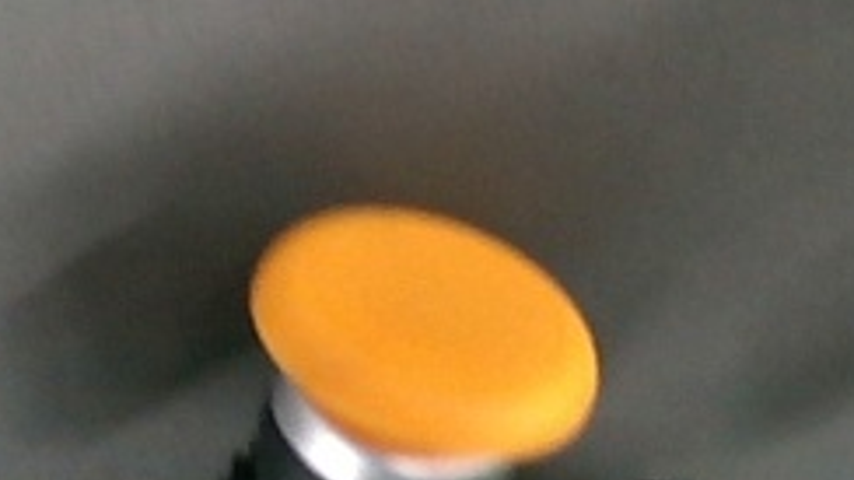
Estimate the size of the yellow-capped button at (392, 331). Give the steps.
Actual size ≈ 3.7 cm
Edge pixels: (258, 325), (594, 340)
Size in pixels = √((594 - 258)² + (340 - 325)²) = 336 px
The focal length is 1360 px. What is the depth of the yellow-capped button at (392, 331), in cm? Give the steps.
Distance from the camera = focal length · actual size / size in pixels = 1360 · 3.7 / 336 = 15.0 cm
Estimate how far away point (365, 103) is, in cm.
16.3
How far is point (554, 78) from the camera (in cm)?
16.2
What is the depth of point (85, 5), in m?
0.16
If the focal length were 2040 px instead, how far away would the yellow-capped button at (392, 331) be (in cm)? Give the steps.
Distance from the camera = focal length · actual size / size in pixels = 2040 · 3.7 / 336 = 22.5 cm
